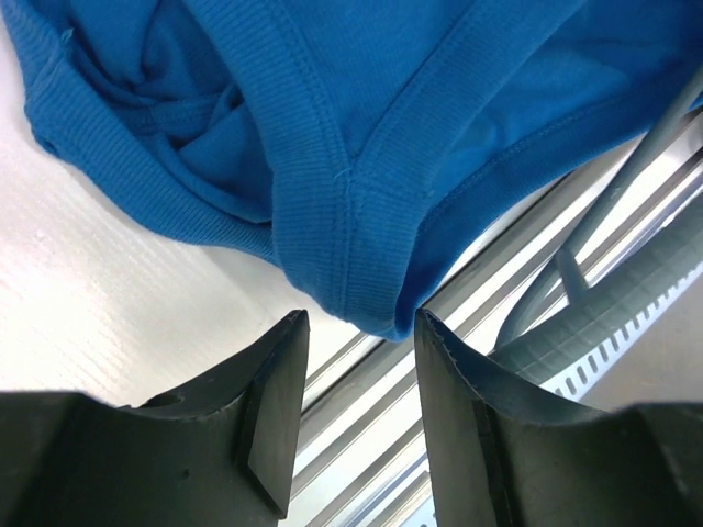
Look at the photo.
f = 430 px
As seen in the photo, which lies farther from the camera: pixel column 325, row 494 or pixel column 386, row 55?
pixel column 325, row 494

Work out which of pixel column 489, row 445 and pixel column 405, row 174 is closer to the camera.
pixel column 489, row 445

What's the camera's distance to pixel column 356, row 359 (centimeters)? No need to be exact.
approx. 22 cm

Is pixel column 445, row 32 in excess of 29 cm from the lens? Answer yes or no.
no

Pixel column 489, row 445 to pixel column 417, row 329, how far (centimeters)? No need to be exact.
approx. 8 cm

